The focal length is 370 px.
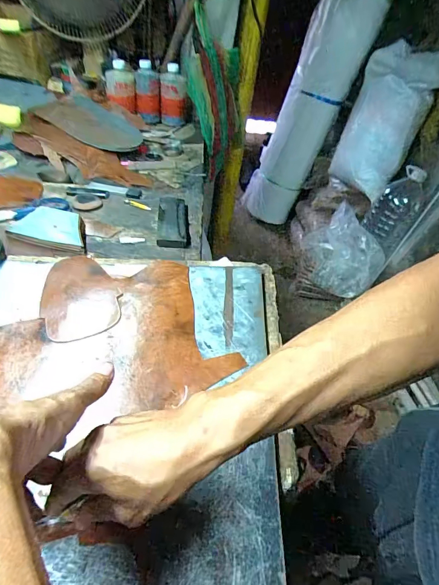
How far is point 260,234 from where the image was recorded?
6.986 feet

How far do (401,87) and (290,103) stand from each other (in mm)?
525

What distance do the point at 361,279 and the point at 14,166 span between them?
140.6cm

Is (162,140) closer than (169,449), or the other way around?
(169,449)

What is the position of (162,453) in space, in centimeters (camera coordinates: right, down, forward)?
(-3.9, 11.2, 25.5)

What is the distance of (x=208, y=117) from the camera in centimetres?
101.4

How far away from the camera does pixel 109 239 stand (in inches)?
25.27

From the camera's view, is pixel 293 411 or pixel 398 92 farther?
pixel 398 92

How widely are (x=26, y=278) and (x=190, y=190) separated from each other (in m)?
0.41

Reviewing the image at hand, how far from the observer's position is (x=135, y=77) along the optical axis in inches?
38.34

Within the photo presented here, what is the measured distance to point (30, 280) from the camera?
519 millimetres

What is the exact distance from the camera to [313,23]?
1707 millimetres

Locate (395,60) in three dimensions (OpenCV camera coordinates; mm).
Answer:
(847, -1115, 1765)

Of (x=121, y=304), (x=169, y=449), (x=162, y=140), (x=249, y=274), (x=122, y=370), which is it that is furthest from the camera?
(x=162, y=140)

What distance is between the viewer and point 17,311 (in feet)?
1.58

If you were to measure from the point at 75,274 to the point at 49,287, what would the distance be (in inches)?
1.50

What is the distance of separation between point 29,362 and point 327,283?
1.43m

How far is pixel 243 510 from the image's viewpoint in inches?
13.07

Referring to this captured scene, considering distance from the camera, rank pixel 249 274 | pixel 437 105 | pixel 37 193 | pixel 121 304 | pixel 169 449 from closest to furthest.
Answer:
pixel 169 449 → pixel 121 304 → pixel 249 274 → pixel 37 193 → pixel 437 105

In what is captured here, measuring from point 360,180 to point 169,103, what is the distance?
3.745ft

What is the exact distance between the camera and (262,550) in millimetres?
311

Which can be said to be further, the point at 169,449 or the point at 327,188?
the point at 327,188

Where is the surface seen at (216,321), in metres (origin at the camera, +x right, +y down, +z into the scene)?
(-0.004, 0.038, 0.480)
